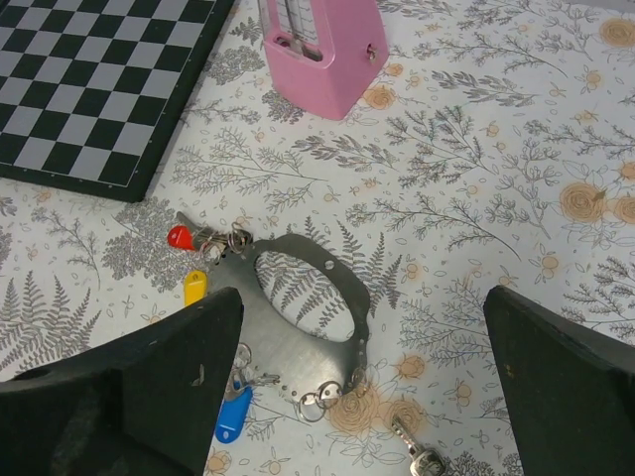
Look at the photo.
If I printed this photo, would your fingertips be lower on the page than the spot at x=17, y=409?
No
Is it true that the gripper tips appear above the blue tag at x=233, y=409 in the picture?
Yes
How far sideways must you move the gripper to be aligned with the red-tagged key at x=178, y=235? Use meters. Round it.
0.18 m to the left
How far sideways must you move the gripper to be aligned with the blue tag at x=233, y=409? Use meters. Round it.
0.11 m to the left
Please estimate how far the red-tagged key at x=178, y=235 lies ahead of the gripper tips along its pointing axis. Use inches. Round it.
Around 8 in
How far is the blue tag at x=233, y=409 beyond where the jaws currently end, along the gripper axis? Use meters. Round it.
Around 0.04 m
